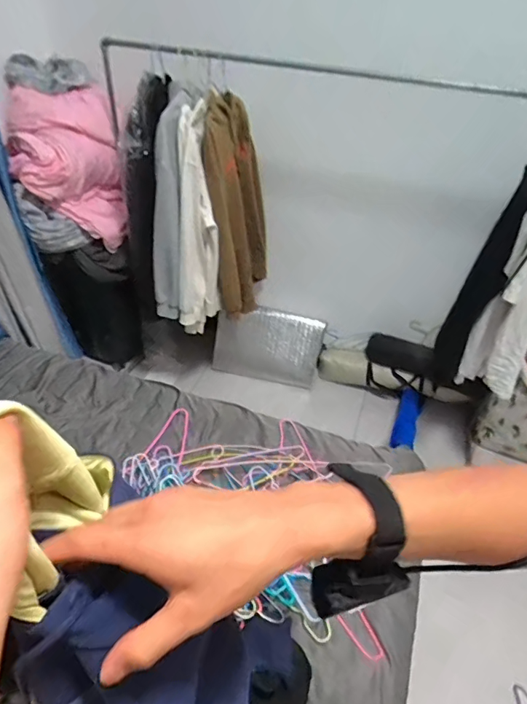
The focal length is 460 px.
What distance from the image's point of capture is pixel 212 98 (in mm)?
1494

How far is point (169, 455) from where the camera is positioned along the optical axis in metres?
1.328

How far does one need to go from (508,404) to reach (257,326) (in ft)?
3.664

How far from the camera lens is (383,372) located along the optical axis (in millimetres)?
2095

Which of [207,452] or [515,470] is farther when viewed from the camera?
[207,452]

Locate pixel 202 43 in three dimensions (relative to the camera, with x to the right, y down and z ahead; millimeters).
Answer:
(-216, -1097, 1627)

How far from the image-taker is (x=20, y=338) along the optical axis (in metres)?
1.890

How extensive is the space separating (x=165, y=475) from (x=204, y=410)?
27.5cm

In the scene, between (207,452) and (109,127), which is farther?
(109,127)

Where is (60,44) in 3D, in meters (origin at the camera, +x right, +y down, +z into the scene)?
(-0.853, -1.291, 1.924)

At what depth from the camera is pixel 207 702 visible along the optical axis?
38.0 cm

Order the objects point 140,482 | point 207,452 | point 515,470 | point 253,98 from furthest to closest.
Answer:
point 253,98, point 207,452, point 140,482, point 515,470

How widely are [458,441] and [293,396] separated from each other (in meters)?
0.773

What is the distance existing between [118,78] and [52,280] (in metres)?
0.816

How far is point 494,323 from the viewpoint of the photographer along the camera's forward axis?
1.449 metres

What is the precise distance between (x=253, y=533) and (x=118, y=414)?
1285 mm

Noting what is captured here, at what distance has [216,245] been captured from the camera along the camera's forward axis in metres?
1.646

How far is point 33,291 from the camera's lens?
186.8 centimetres

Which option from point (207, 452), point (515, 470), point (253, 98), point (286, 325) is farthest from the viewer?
point (286, 325)

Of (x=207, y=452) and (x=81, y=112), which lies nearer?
(x=207, y=452)

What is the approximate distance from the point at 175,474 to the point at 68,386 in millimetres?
527

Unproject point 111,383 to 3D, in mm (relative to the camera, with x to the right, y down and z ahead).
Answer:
(-508, 106, 1531)

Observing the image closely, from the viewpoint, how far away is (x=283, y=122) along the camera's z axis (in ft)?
5.418
